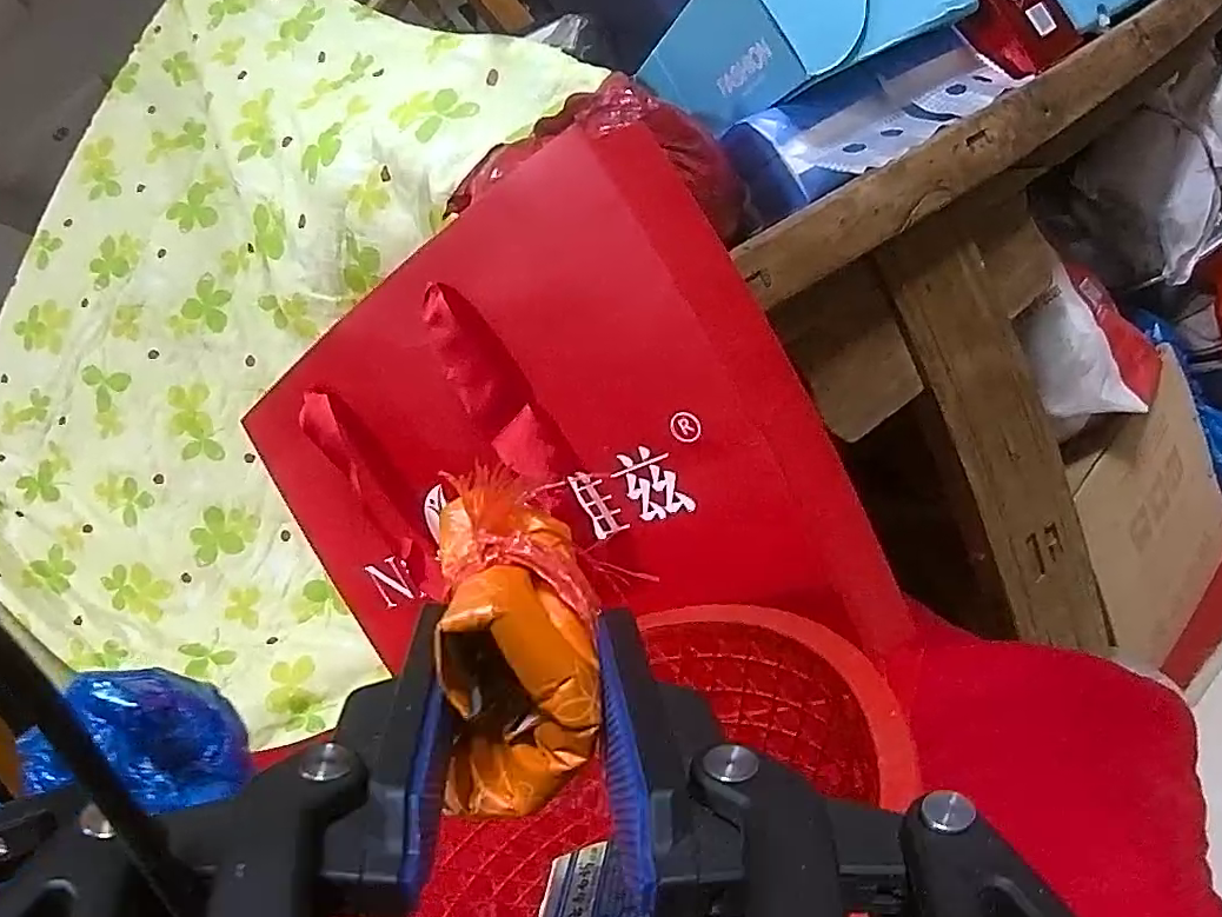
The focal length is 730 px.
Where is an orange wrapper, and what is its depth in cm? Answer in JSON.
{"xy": [515, 652], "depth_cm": 10.7}
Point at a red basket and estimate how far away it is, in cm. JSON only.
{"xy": [789, 690], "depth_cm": 24.5}
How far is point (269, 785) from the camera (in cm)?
7.1
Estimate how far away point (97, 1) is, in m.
2.338
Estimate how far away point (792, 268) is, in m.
0.408
